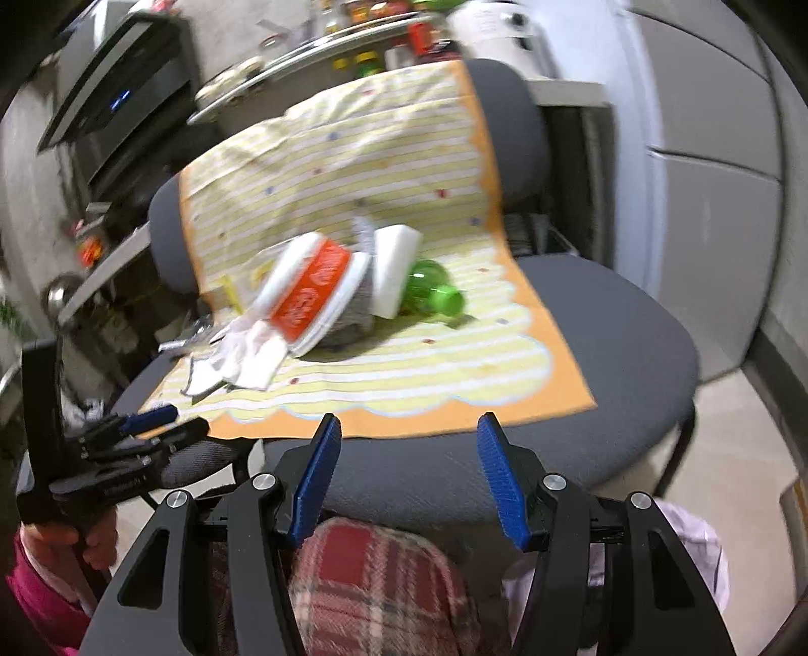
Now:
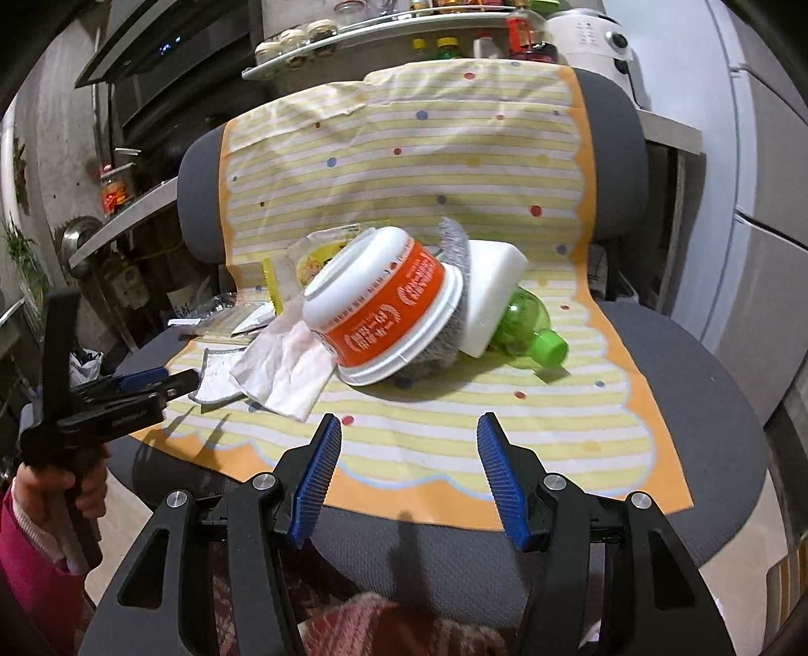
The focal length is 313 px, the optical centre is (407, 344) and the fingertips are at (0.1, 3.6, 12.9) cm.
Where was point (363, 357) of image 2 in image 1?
[298, 330]
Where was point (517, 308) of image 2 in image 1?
[424, 275]
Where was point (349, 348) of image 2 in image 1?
[287, 326]
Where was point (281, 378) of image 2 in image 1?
[247, 363]
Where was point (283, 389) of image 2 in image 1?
[249, 370]
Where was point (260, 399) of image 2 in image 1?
[233, 380]
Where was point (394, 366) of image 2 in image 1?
[320, 333]
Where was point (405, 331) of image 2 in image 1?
[322, 305]
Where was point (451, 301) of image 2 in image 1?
[355, 276]
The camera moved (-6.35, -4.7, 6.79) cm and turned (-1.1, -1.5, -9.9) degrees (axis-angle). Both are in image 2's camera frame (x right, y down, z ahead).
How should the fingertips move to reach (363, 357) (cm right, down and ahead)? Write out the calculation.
Same point in image 1: (298, 330)
Lens distortion: too large to triangulate
Depth by eye ≈ 23.7 cm
Right of the camera = (x − centre x) × depth / focal length = (363 − 407) × 23.7 / 313 = -3.3 cm
Down from the camera = (y − centre y) × depth / focal length = (357 − 344) × 23.7 / 313 = 1.0 cm
Offset = (right, down, depth) − fingertips = (-3.3, 1.0, 23.7) − (0.1, 3.6, 12.9) = (-3.4, -2.6, 10.8) cm
Would the fingertips close on that exact spot? no
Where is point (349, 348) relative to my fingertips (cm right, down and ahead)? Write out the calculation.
Same point in image 1: (287, 326)
Lens distortion: too large to triangulate
Depth by eye ≈ 23.7 cm
Right of the camera = (x − centre x) × depth / focal length = (349 − 407) × 23.7 / 313 = -4.4 cm
Down from the camera = (y − centre y) × depth / focal length = (348 − 344) × 23.7 / 313 = 0.3 cm
Offset = (right, down, depth) − fingertips = (-4.4, 0.3, 23.7) − (0.1, 3.6, 12.9) = (-4.5, -3.3, 10.8) cm
Would the fingertips close on that exact spot? no
